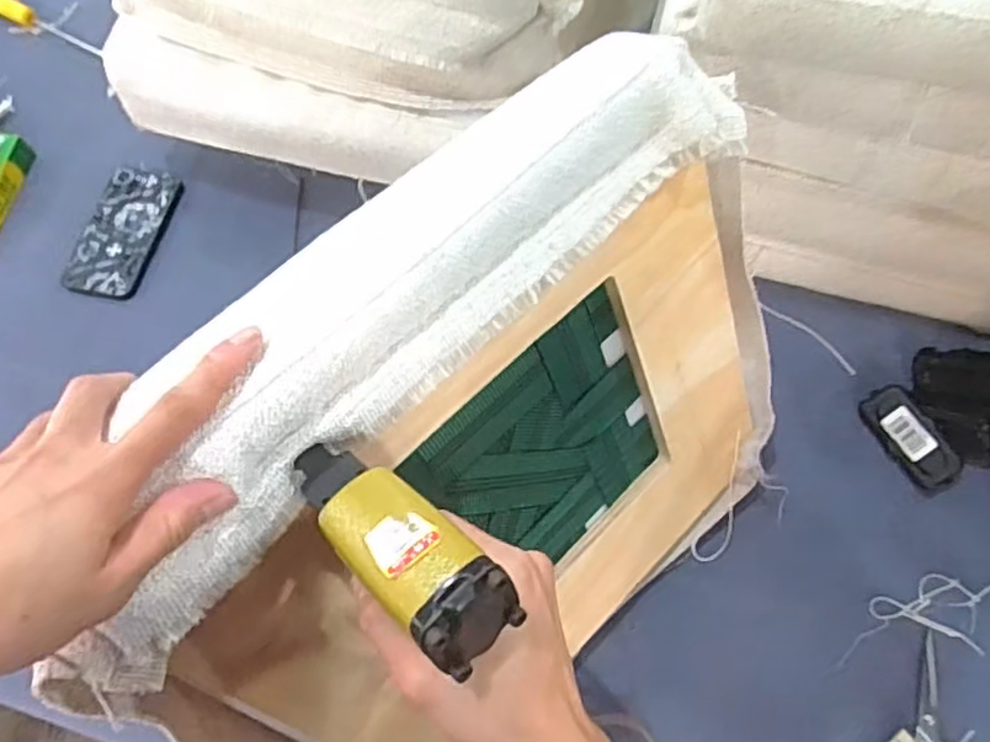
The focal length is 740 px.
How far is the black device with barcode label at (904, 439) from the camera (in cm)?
74.1
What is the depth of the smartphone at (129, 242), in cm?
81.8
